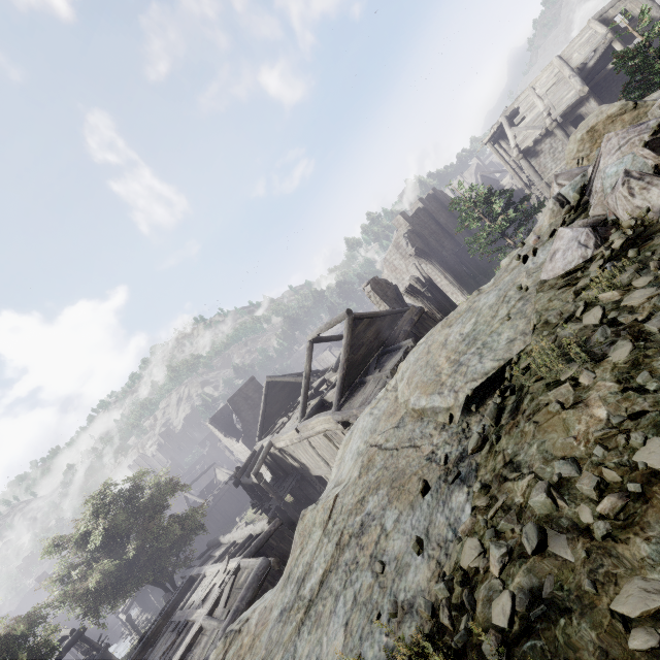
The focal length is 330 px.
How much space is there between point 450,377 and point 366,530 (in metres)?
1.66

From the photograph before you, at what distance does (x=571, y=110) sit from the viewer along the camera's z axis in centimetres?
2248

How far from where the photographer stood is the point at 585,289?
2676 mm

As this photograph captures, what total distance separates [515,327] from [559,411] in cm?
143

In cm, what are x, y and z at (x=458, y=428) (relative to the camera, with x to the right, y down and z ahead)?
(115, 88, 295)

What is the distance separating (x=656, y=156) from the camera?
301cm

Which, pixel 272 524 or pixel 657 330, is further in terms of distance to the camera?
pixel 272 524

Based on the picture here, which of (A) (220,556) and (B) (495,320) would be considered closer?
(B) (495,320)

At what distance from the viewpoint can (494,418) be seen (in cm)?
229

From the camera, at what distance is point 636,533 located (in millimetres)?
1193

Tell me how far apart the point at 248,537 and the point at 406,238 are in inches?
1090

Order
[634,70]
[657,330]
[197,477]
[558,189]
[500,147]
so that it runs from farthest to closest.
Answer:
[197,477]
[500,147]
[634,70]
[558,189]
[657,330]

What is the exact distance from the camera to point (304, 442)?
1895cm

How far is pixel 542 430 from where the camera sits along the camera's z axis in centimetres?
191

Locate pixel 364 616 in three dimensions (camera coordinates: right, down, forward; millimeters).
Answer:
(214, 1777, 2049)

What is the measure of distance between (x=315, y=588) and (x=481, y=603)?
5.10 ft

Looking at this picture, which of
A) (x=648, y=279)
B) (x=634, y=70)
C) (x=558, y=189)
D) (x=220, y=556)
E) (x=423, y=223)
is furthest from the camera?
(x=423, y=223)

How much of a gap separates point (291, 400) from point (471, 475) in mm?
27517

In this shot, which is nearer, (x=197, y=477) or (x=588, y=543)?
(x=588, y=543)

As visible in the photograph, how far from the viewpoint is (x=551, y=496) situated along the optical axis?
5.03 feet

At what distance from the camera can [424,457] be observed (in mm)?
2914

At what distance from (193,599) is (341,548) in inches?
708

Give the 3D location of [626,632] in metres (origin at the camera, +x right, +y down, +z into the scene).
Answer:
(0.92, 0.94, 1.03)
